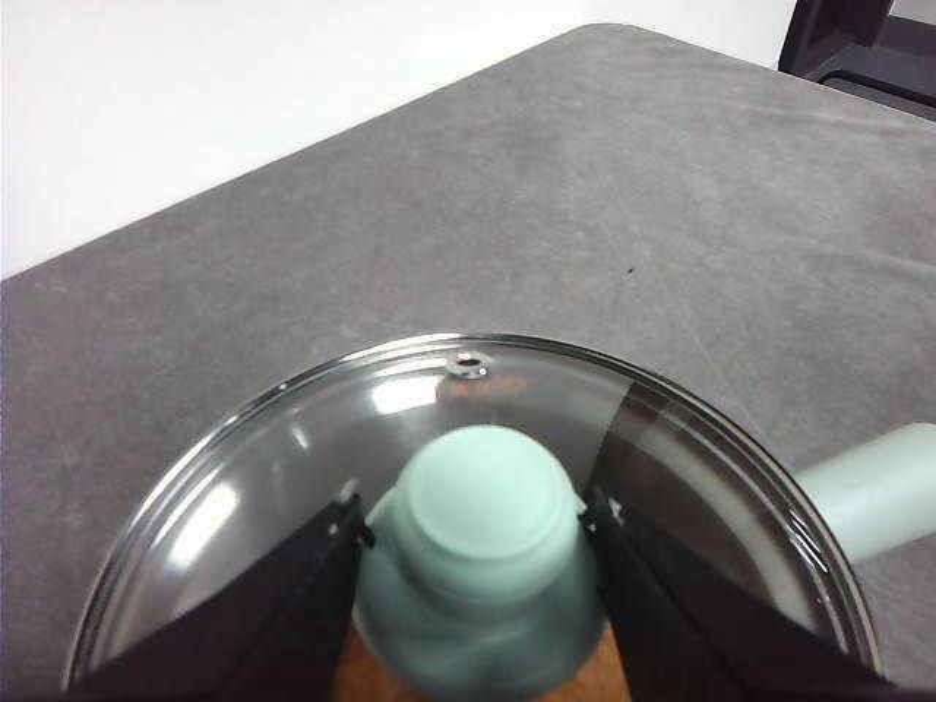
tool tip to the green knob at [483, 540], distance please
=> About 0.7 in.
